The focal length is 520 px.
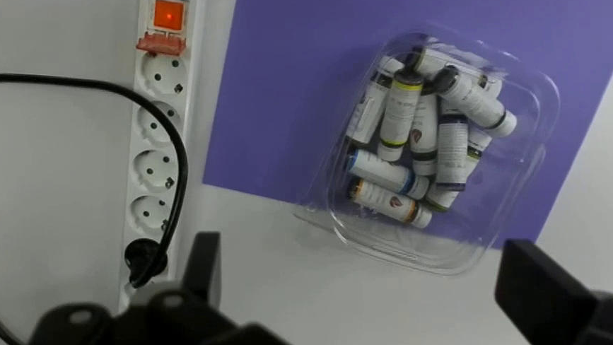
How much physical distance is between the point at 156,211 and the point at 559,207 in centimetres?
38.0

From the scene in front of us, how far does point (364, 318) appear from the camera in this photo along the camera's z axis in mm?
541

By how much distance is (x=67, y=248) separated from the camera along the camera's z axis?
0.495m

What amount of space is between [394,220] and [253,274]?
0.149 metres

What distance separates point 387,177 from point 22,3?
0.342 metres

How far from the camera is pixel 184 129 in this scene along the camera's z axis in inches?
16.76

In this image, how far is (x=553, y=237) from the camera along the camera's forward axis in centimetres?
52.3

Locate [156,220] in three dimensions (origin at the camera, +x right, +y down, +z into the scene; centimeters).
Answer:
(-13.8, 4.4, 46.7)

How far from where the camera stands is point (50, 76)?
439 mm

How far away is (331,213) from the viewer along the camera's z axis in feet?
1.635

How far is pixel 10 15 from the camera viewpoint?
423mm

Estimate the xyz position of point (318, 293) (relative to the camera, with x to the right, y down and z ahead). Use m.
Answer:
(0.012, 0.124, 0.528)

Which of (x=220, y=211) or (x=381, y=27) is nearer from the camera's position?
(x=381, y=27)

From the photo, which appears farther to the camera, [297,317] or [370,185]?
[297,317]

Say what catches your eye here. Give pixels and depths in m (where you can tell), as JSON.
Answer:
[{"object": "clear plastic bowl-like container", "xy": [432, 253]}, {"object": "purple mat", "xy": [290, 44], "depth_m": 0.447}, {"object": "white power strip", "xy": [150, 172], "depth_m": 0.454}]

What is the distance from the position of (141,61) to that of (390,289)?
324mm

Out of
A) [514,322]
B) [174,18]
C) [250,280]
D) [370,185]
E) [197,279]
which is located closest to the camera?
[197,279]

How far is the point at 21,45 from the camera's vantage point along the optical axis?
1.413ft
